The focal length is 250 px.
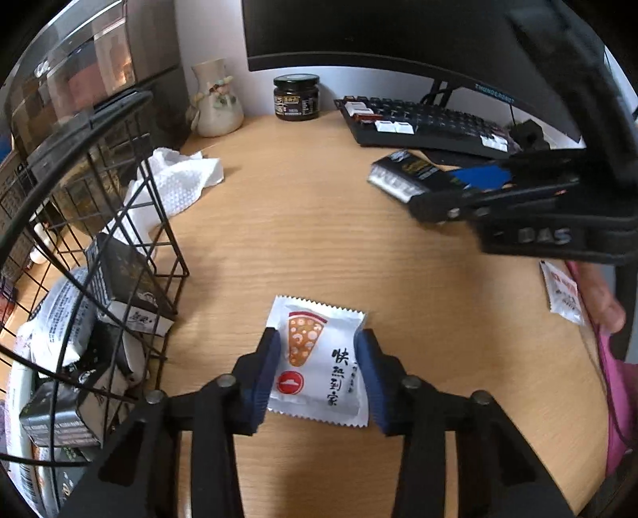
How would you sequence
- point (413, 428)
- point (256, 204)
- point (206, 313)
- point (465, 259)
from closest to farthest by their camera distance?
point (413, 428) < point (206, 313) < point (465, 259) < point (256, 204)

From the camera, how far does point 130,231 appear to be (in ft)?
0.494

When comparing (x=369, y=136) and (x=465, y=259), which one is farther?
(x=369, y=136)

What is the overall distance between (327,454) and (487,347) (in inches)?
4.40

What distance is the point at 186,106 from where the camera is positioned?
0.266m

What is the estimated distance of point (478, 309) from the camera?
13.4 cm

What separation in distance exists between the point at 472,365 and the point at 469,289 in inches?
2.09

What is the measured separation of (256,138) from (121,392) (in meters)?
0.290

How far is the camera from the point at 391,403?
67 mm

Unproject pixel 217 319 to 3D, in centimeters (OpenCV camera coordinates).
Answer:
(-5.7, 2.8, 13.3)

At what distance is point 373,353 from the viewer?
0.312 ft

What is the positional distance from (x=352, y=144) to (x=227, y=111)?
171mm

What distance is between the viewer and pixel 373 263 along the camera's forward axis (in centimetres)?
15.5

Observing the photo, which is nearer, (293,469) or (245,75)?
(293,469)

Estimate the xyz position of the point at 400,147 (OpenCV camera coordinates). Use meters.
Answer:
(0.101, -0.146, 0.250)

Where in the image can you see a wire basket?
[120,223]

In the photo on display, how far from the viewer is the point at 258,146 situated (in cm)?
25.1

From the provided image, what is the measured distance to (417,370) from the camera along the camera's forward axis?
0.379 ft
